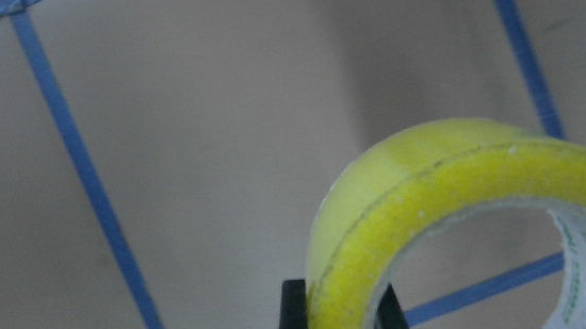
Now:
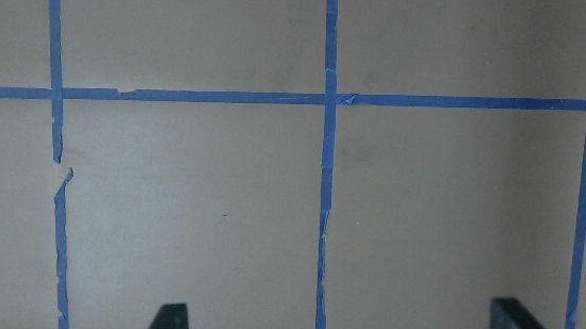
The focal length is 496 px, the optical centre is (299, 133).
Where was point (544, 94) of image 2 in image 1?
out of view
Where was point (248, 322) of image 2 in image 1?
out of view
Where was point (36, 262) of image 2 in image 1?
out of view
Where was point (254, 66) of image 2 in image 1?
[459, 243]
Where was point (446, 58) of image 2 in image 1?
out of view
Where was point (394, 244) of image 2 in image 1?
out of view
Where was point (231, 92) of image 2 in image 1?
[440, 294]
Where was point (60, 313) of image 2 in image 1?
out of view
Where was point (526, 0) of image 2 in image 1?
out of view
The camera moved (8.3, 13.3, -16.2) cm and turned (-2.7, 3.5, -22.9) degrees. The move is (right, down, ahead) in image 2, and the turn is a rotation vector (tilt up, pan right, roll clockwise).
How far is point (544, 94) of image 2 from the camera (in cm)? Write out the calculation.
Same point in image 1: out of view, so can't triangulate
Depth ≈ 44.4 cm
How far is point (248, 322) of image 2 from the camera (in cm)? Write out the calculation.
Same point in image 1: out of view, so can't triangulate
Depth ≈ 47.1 cm
